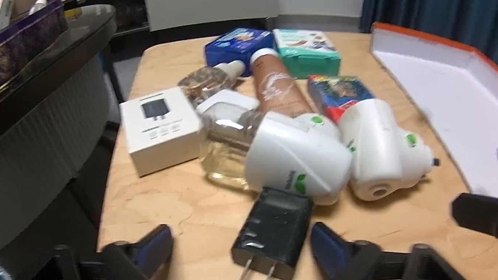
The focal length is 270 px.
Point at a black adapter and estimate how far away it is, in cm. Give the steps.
Position in the image: (267, 246)
Endpoints: (240, 231), (300, 250)
Size in the image = sqrt((300 - 240)**2 + (250 - 231)**2) = 63 px
True size ~ 2.9 cm
Distance = focal length * true size / size in the image = 270 * 2.9 / 63 = 12.4 cm
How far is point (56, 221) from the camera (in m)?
0.43
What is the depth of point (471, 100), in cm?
26.5
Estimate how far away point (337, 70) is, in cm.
25.4
